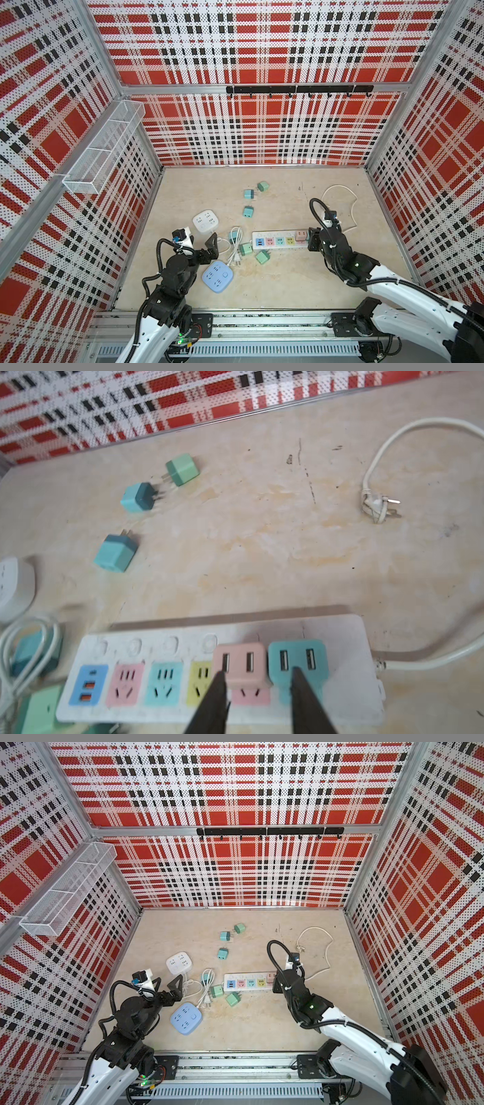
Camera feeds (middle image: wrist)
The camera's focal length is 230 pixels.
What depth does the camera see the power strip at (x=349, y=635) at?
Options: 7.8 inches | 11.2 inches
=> 7.8 inches
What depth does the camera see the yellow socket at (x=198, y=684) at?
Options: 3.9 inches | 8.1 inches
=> 8.1 inches
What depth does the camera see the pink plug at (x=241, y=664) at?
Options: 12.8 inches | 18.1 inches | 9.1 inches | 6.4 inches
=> 6.4 inches
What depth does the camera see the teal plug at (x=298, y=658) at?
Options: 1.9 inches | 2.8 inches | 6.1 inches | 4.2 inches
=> 6.1 inches
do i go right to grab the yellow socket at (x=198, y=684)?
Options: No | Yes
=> No
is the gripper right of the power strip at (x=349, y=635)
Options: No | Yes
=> No
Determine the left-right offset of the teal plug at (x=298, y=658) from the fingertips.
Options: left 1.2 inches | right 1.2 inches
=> right 1.2 inches
